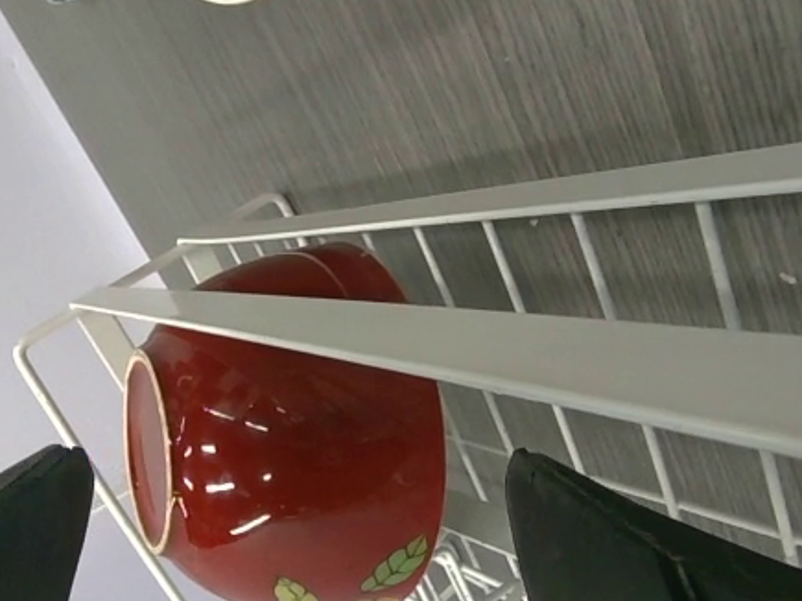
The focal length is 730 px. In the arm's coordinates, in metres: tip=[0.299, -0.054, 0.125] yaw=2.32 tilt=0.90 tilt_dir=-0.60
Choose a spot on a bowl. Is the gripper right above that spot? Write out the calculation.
Bowl: pixel (286, 469)
Spot straight below the gripper: (637, 207)
Offset right in the picture ≈ -0.008 m
Offset up in the picture ≈ -0.022 m
Picture right, in the arm's axes = (cos(yaw), sin(yaw)) = (cos(2.32), sin(2.32)) = (-0.681, 0.732)
Picture up, in the arm's axes = (-sin(yaw), cos(yaw)) = (-0.732, -0.681)
Move = offset right × picture right + offset up × picture up = -0.008 × (-0.681, 0.732) + (-0.022) × (-0.732, -0.681) = (0.022, 0.009) m
Goal = tip + move = (0.299, -0.054) + (0.022, 0.009) = (0.321, -0.045) m
Length of the move = √(0.022² + 0.009²) = 0.024 m
Lined up (within 0.02 m)? 0.024 ≥ 0.02, so no
